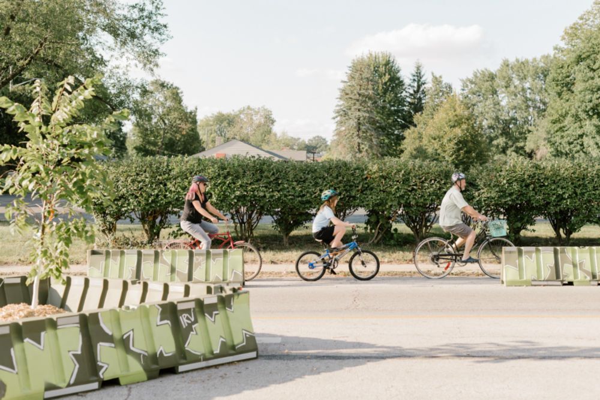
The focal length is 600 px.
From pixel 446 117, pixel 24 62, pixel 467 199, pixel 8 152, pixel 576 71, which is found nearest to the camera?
pixel 8 152

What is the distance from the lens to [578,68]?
45.3 m

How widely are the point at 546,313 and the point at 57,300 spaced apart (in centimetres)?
666

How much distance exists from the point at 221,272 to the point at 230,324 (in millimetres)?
4636

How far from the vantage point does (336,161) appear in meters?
15.4

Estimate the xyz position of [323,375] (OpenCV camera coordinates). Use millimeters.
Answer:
(220, 1669, 5773)

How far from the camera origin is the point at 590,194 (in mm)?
14922

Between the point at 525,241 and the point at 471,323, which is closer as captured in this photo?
the point at 471,323

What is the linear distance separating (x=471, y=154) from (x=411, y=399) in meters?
57.2

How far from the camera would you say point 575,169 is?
15070 millimetres

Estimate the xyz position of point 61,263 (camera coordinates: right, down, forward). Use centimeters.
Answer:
(-249, 67, 631)

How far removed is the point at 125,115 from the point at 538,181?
38.6 ft

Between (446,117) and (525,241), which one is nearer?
(525,241)

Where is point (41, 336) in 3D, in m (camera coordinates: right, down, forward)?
(-2.19, 1.16, 5.12)

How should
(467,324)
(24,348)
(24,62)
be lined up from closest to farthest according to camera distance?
1. (24,348)
2. (467,324)
3. (24,62)

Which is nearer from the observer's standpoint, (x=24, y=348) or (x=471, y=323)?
(x=24, y=348)

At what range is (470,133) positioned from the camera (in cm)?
6028

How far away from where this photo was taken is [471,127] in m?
60.8

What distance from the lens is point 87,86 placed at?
6.43 meters

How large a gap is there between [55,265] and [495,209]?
11.8 m

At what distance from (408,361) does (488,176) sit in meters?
9.75

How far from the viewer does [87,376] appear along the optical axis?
5289 mm

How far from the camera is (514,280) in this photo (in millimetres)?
11023
